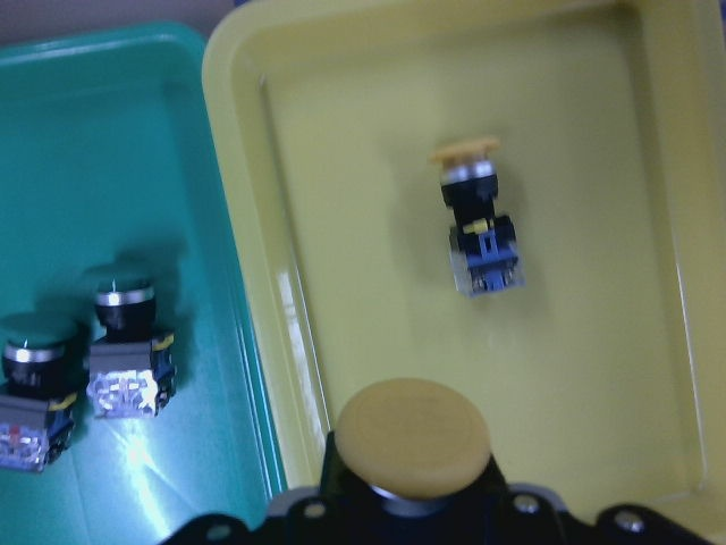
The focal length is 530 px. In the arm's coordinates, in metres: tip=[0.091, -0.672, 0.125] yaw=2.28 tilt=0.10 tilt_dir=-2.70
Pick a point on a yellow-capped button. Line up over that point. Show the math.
Yellow-capped button: at (414, 438)
Where the gripper would land: (404, 462)
Error right in the image: about 0.001 m
Error up in the image: about 0.016 m
Image right, in the arm's axes = (cos(yaw), sin(yaw)) = (cos(2.28), sin(2.28)) = (-0.651, 0.759)
Image up, in the arm's axes = (-sin(yaw), cos(yaw)) = (-0.759, -0.651)
Move = error right * image right + error up * image up = 0.001 * (-0.651, 0.759) + 0.016 * (-0.759, -0.651) = (-0.013, -0.010) m
Target = tip + move = (0.091, -0.672) + (-0.013, -0.010) = (0.078, -0.682) m
Length of the move = sqrt((-0.013)^2 + (-0.010)^2) = 0.016 m
Lined up before moving (within 0.02 m)? 0.016 < 0.02, so yes
